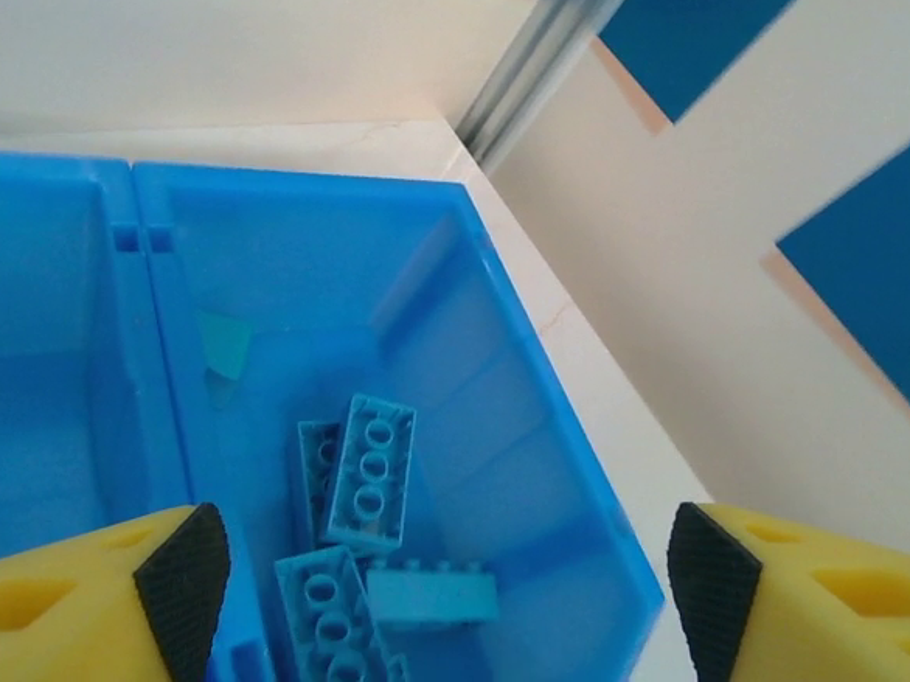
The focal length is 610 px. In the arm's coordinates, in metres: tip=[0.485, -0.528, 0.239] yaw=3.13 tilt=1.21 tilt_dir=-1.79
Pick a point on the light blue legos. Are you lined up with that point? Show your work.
Light blue legos: pixel (371, 476)
Going straight down, the gripper lands at: (281, 655)
Offset right in the picture ≈ 0.043 m
Offset up in the picture ≈ 0.085 m
Picture right, in the arm's axes = (cos(yaw), sin(yaw)) = (cos(3.13), sin(3.13)) = (-1.000, 0.012)
Picture up, in the arm's axes = (-sin(yaw), cos(yaw)) = (-0.012, -1.000)
Move = offset right · picture right + offset up · picture up = 0.043 · (-1.000, 0.012) + 0.085 · (-0.012, -1.000) = (-0.044, -0.084) m
Goal = tip + move = (0.485, -0.528) + (-0.044, -0.084) = (0.441, -0.612) m
Distance to move = √((-0.044)² + (-0.084)²) = 0.095 m
Lined up (within 0.02 m)? 0.095 ≥ 0.02, so no
